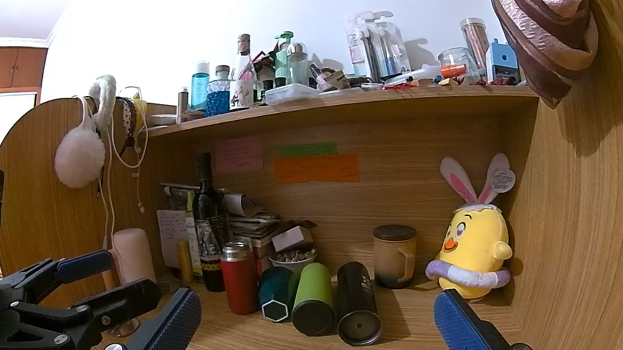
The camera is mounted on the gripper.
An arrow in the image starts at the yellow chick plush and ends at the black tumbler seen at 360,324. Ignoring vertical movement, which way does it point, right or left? left
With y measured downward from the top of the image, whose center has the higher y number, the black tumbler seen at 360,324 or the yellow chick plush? the black tumbler
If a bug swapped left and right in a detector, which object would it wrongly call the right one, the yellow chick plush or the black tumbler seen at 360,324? the black tumbler
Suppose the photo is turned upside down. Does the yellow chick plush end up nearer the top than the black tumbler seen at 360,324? no
